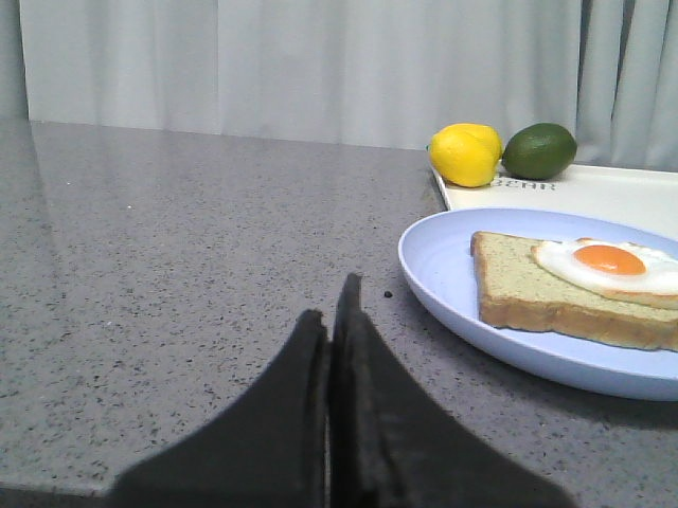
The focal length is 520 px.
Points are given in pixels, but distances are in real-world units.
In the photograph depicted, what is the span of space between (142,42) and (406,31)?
371mm

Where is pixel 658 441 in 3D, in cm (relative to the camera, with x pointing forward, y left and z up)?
(23.2, -14.1, -9.4)

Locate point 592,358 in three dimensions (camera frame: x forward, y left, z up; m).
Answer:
(0.287, -0.139, -0.070)

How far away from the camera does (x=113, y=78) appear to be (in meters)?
0.764

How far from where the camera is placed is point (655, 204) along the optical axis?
1.883 ft

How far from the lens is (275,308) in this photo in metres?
0.320

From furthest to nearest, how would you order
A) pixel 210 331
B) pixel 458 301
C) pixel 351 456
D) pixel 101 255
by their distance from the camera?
pixel 101 255
pixel 458 301
pixel 210 331
pixel 351 456

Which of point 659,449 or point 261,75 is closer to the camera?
point 659,449

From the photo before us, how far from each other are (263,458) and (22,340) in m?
0.267

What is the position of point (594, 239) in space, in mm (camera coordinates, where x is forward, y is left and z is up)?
(373, -182, -7)

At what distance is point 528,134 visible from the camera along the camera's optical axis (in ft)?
2.035

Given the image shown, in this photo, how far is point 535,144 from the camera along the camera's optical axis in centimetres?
61.0

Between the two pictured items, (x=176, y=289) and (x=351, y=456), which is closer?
(x=351, y=456)

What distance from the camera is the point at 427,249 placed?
382mm

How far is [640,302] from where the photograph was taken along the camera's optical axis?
0.988 feet

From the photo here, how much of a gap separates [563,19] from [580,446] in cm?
62.5

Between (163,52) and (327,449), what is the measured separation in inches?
29.20

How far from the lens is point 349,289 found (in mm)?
131

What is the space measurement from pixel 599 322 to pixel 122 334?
26.4 cm

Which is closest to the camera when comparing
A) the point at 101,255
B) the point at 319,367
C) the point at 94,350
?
the point at 319,367

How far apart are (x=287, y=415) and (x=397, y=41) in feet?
2.354

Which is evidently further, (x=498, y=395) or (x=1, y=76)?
(x=1, y=76)

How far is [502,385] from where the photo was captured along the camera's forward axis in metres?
0.262
